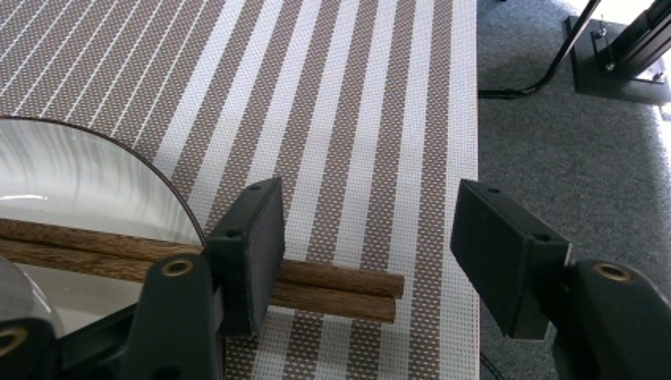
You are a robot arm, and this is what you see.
### Which sits in front relative to the camera, the spot at (242, 98) or the spot at (102, 277)?
the spot at (102, 277)

### Is the placemat near (356, 119) more distant from the camera than 20 inches? Return a boolean.
false

### how far away is the spot at (423, 227) from the camera in this shot
Use inches. Round it.
6 inches

### Which one is more in the foreground, the spot at (629, 168) or the spot at (382, 195)?
the spot at (382, 195)

### Estimate how far from the lens the spot at (497, 49) is. Use inches. Round it.
39 inches

### What's the distance to the spot at (377, 258) from the camera position, in inches? Round it.
6 inches

### How much distance lies between the spot at (497, 49) and the spot at (382, 195), point to point, in inches? Round it.
40 inches

### What is the true 3D distance from the spot at (423, 227) to the spot at (102, 277), in inches? Round it.
5 inches

